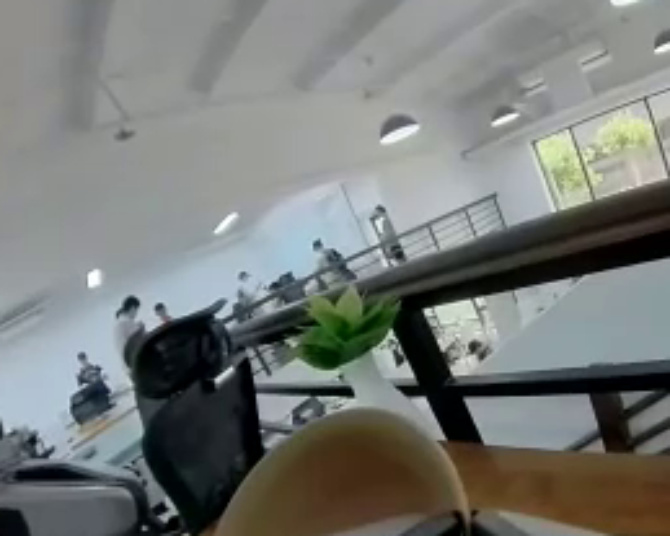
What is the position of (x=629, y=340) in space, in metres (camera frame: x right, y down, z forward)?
(1.517, 0.354, 1.632)

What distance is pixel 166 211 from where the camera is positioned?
4.98 meters

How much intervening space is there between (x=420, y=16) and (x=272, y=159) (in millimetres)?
2693

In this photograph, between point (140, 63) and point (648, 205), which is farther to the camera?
point (140, 63)

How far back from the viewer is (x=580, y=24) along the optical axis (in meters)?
5.14

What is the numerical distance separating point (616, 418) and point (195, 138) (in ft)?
17.56

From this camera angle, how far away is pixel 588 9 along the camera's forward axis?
15.399 ft

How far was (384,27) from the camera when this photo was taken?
15.649 ft

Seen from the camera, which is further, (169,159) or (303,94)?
(303,94)

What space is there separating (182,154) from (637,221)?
5.37 m

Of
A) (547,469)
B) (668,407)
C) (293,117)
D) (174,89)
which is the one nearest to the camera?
(547,469)

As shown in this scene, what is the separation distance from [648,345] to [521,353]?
2.733 feet

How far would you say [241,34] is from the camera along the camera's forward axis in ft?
13.57

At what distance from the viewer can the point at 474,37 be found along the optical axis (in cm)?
534.2

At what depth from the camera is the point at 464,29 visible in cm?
496.5

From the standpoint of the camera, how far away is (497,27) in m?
5.14

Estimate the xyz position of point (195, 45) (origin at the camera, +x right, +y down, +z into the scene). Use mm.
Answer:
(-1586, -2354, 4151)

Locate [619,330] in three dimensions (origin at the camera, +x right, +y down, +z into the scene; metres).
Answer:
(1.472, 0.301, 1.674)

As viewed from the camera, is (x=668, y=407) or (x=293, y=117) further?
(x=293, y=117)

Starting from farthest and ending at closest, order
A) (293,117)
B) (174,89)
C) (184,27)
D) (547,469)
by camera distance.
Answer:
(293,117) → (174,89) → (184,27) → (547,469)

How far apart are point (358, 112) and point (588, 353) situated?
5.32m

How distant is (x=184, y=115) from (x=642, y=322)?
201.13 inches

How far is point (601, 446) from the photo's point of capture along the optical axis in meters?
1.85
